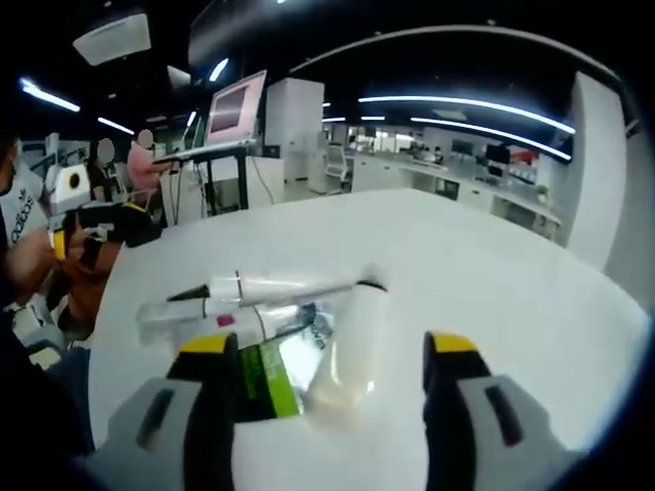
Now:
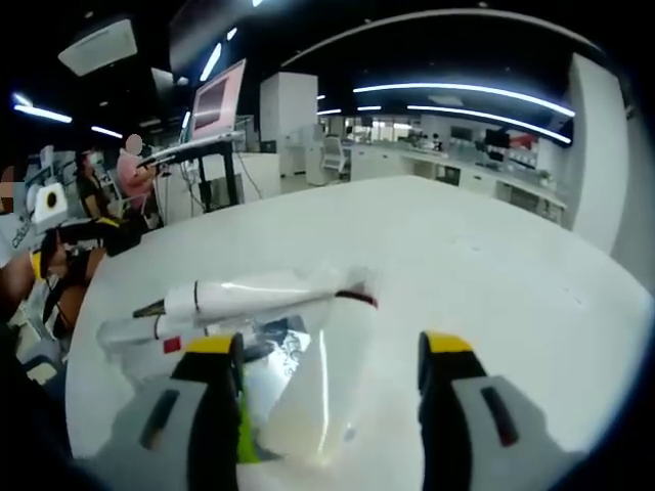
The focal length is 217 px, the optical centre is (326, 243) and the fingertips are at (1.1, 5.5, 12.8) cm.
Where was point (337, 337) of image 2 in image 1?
[358, 319]
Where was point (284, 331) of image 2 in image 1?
[313, 313]
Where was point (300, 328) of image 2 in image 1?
[327, 311]
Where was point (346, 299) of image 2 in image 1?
[366, 287]
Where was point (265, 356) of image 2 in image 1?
[298, 331]
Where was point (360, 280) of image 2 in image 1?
[376, 275]
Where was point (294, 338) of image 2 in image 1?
[322, 318]
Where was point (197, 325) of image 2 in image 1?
[242, 306]
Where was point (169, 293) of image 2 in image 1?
[212, 279]
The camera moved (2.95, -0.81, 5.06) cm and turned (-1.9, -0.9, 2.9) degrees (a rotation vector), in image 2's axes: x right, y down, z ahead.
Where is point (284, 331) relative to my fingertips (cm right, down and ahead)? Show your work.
In image 1: (313, 313)
Lens distortion: too large to triangulate
Depth by eye ≈ 16.6 cm
Right of the camera ≈ -3.5 cm
Down from the camera ≈ 7.3 cm
Offset = (right, down, depth) − fingertips = (-3.5, 7.3, 16.6) − (1.1, 5.5, 12.8) = (-4.6, 1.8, 3.8) cm
Between the fingers? no
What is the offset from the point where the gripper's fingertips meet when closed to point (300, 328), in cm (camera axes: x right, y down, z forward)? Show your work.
In image 1: (327, 311)
Lens distortion: small
Corrected for the turn = (327, 311) rotated by (1.9, 0.9, -2.9) degrees = (334, 303)
Parallax in x = 334 − 300 = 34 px
Pixels from centre = 334 − 326 = 8 px
Depth = (focal length × move right − pixels from centre × move ahead) / parallax = (217 × 2.95 − 8 × 5.06) / 34 = (640.15 − 40.48) / 34 = 599.67 / 34 = 17.6 cm
Right of the camera ≈ -2.3 cm
Down from the camera ≈ 7.4 cm
Offset = (right, down, depth) − fingertips = (-2.3, 7.4, 17.6) − (1.1, 5.5, 12.8) = (-3.4, 1.9, 4.8) cm
Between the fingers? no
